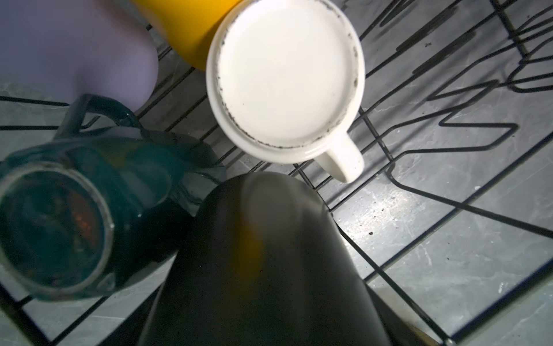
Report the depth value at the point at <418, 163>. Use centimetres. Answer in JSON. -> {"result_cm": 20.7}
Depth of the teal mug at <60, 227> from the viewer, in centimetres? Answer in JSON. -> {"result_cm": 7.0}
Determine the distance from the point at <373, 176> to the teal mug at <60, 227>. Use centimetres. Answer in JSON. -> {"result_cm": 23.5}
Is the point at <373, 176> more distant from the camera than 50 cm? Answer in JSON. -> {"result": false}
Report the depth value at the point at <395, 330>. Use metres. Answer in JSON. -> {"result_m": 0.061}
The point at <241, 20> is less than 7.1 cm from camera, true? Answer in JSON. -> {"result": false}
